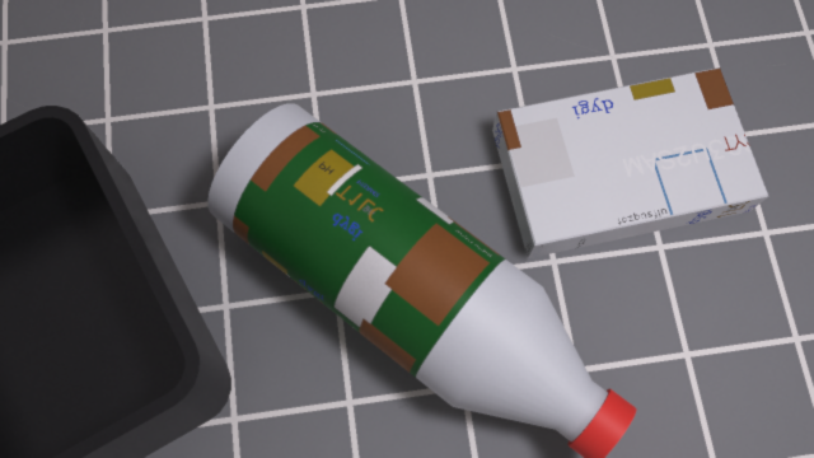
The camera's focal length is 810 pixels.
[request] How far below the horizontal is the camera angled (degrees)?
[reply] 72
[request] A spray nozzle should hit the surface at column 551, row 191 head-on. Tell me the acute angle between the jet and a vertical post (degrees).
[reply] 0
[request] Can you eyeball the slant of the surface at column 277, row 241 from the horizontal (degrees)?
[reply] 54
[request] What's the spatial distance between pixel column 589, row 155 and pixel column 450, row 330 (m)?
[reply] 0.123
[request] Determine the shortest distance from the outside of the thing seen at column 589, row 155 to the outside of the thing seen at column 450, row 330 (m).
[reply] 0.019
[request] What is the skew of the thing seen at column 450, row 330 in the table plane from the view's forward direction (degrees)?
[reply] 52
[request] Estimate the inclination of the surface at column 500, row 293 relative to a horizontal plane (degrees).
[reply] 22
